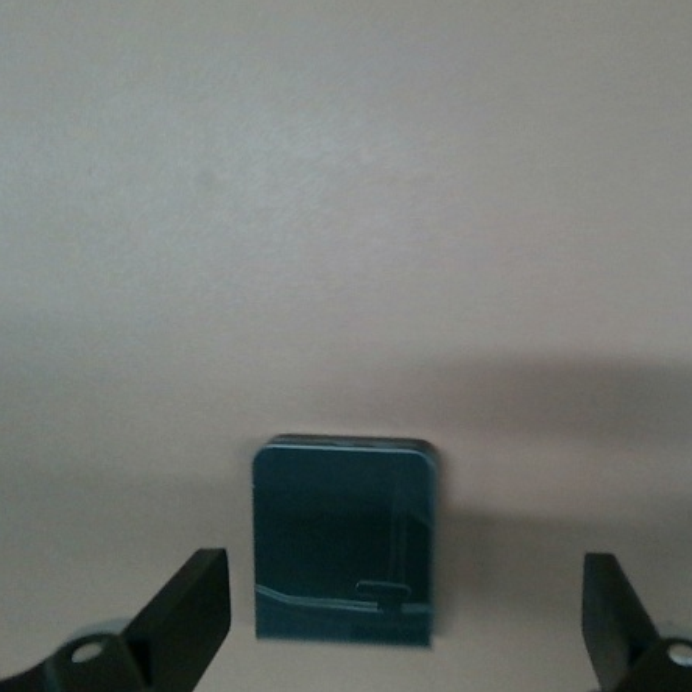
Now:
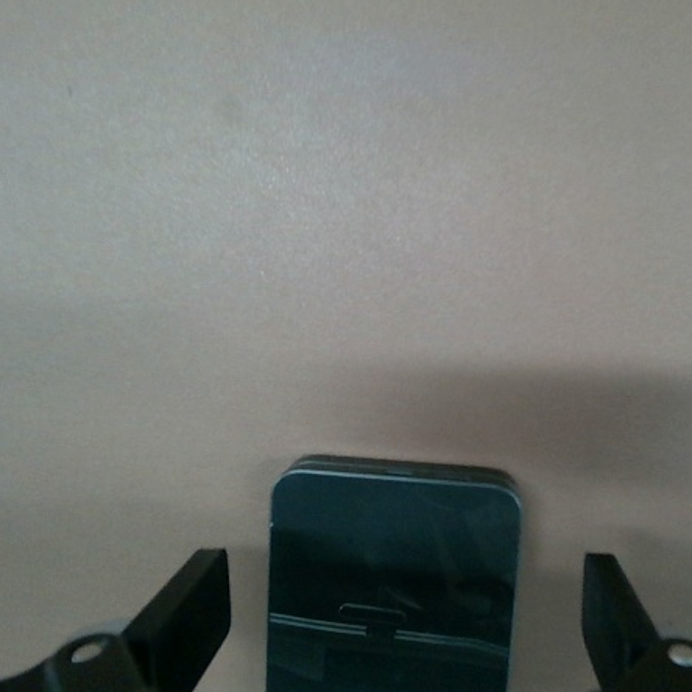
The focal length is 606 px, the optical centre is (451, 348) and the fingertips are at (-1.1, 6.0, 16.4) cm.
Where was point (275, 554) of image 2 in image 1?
[257, 508]
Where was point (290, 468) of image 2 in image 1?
[267, 443]
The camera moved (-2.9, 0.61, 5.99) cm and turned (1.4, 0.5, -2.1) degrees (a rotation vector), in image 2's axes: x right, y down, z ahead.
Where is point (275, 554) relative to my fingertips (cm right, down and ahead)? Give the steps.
In image 1: (257, 508)
Lens distortion: small
With the camera's turn undone = (257, 508) rotated by (-1.4, -0.5, 2.1) degrees = (244, 517)
Parallax in y = 517 - 554 = -37 px
Pixels from centre = 517 - 348 = 169 px
Depth = (focal length * move down - pixels from centre * move ahead) / parallax = (606 * 0.61 - 169 * 5.99) / (-37) = (369.66 - 1012.31) / (-37) = -642.65 / (-37) = 17.4 cm
Right of the camera = (x - centre x) * depth / focal length = (275 - 451) * 17.4 / 606 = -5.1 cm
Down from the camera = (y - centre y) * depth / focal length = (554 - 348) * 17.4 / 606 = 5.9 cm
Offset = (right, down, depth) - fingertips = (-5.1, 5.9, 17.4) - (-1.1, 6.0, 16.4) = (-4.0, -0.1, 1.0) cm
Between the fingers? maybe
